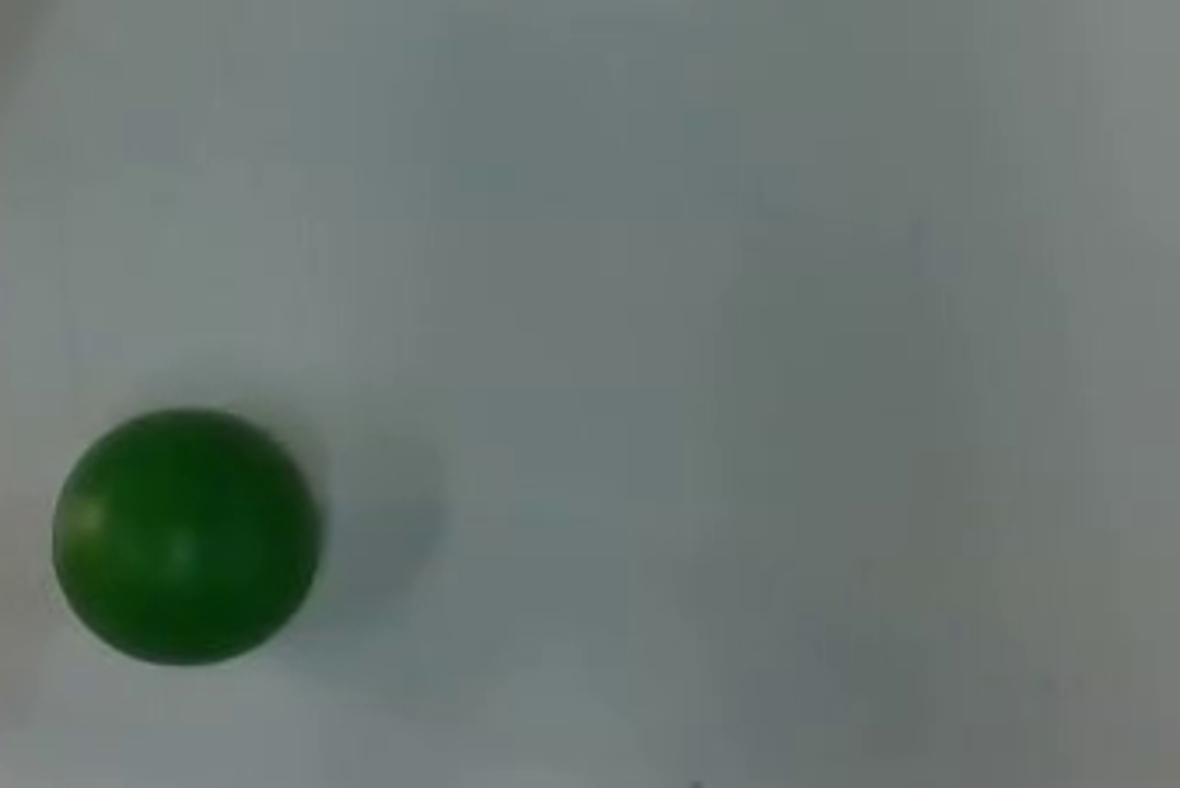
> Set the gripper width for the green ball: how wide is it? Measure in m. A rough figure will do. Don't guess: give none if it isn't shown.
0.04 m
